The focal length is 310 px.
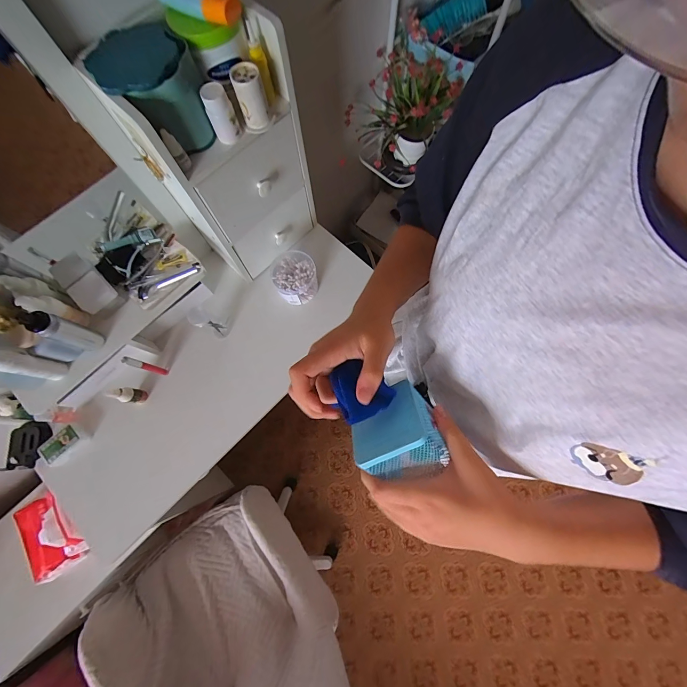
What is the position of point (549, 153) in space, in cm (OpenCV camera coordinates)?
(12.7, -11.7, 19.2)

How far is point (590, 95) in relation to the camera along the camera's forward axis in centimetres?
17.4

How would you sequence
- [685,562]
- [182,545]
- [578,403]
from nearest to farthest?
[578,403], [685,562], [182,545]

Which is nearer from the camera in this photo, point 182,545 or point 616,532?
point 616,532

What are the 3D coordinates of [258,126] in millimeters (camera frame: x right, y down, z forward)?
(-129, -328, 473)

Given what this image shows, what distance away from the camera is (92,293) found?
23.10 inches

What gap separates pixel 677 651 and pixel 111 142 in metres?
2.326

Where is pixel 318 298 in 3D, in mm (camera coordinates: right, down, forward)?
(-59, -106, 741)

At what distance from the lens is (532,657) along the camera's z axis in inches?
45.78

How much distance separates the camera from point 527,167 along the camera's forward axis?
0.209 meters

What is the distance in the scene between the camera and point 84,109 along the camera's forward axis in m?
0.418

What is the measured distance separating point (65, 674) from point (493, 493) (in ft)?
4.462

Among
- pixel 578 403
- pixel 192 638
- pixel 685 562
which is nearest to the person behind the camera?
pixel 578 403

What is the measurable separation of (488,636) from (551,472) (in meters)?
1.385

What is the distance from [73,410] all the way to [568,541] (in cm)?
88.4

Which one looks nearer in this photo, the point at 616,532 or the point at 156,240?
the point at 616,532

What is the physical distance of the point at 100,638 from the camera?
29.00 inches

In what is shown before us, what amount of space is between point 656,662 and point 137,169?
2239 mm

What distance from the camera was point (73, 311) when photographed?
57.3cm

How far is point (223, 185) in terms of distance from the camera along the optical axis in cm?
50.0

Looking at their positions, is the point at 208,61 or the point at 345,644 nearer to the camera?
the point at 208,61

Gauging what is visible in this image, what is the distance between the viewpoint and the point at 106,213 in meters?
0.719

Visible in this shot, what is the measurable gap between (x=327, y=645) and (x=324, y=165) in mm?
1194
